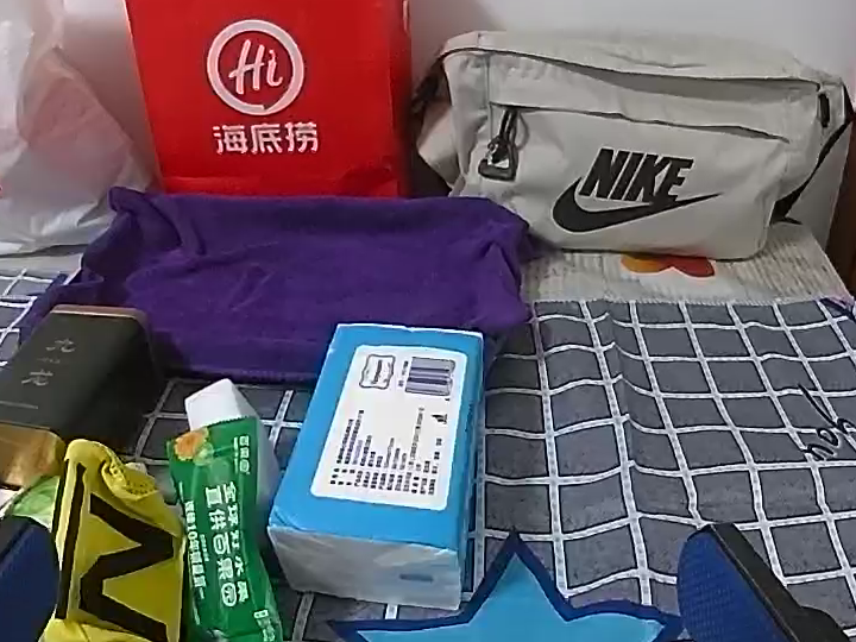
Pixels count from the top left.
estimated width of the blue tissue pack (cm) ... 9
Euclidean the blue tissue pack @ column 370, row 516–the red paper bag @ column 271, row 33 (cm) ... 41
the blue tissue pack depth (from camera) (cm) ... 32
